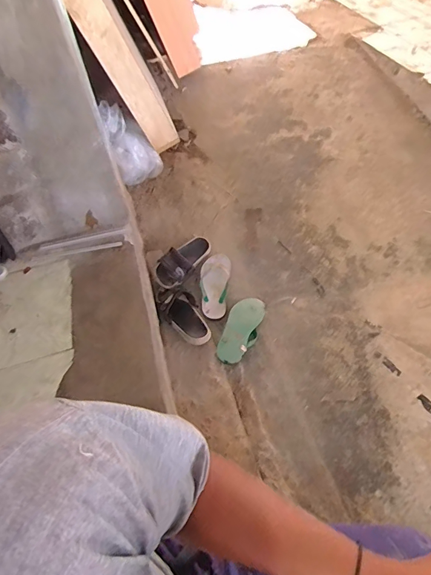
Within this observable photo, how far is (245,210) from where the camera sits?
147.2cm

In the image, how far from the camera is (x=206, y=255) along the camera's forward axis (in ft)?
4.442

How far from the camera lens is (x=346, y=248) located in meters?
1.362

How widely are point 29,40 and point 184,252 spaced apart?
733 millimetres

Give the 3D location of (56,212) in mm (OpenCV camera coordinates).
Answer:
(-434, -206, 1045)

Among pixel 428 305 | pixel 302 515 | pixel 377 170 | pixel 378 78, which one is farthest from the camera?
pixel 378 78

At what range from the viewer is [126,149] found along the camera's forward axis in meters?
1.417

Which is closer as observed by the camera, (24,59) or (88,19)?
(24,59)

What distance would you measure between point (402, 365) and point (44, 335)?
982mm

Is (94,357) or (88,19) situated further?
(88,19)

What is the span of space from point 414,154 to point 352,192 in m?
0.335

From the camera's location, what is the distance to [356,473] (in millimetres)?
966

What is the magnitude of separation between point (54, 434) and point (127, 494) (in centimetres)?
5.8

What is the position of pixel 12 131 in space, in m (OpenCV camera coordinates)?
(-0.460, -0.354, 0.866)

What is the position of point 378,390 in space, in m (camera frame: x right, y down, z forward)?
(0.461, 0.293, 1.084)

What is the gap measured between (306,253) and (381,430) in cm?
61.6

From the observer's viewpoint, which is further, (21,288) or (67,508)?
(21,288)

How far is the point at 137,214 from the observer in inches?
57.47

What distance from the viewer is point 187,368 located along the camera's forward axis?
115.3cm

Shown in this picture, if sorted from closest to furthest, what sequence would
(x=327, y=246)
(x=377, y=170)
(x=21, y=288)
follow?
(x=21, y=288) < (x=327, y=246) < (x=377, y=170)

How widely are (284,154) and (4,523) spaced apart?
165.6 cm

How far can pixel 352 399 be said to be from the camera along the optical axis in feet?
3.532

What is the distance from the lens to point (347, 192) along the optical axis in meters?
1.519
